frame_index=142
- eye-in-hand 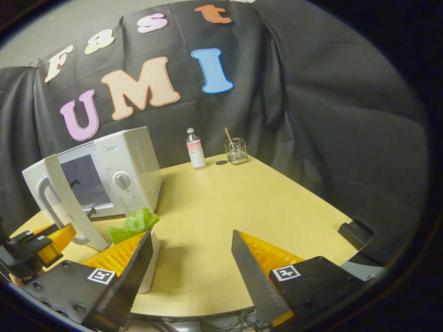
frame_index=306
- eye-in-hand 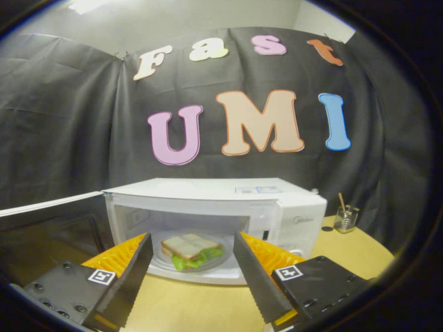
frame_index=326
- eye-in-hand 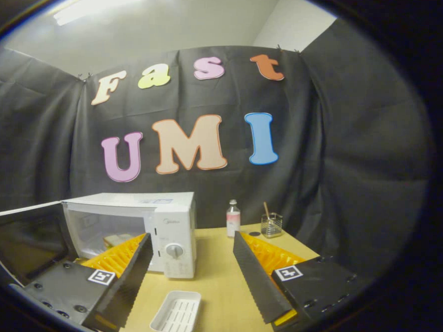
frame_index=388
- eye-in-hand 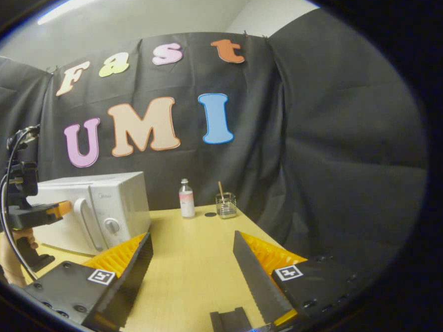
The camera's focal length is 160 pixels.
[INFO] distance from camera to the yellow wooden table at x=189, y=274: 285mm
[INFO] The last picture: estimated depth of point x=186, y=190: 663mm
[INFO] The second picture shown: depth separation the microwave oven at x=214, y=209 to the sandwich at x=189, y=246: 86mm
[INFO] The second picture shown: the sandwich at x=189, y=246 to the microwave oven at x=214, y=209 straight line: 170mm
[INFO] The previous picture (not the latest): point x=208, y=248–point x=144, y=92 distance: 1002mm
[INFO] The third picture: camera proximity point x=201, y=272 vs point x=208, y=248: point x=201, y=272
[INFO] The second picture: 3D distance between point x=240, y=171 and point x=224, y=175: 71mm
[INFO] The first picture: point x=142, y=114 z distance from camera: 675mm
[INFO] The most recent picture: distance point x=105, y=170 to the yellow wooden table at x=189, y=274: 721mm
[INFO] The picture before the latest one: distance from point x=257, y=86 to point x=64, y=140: 1324mm
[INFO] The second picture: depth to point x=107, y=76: 666mm
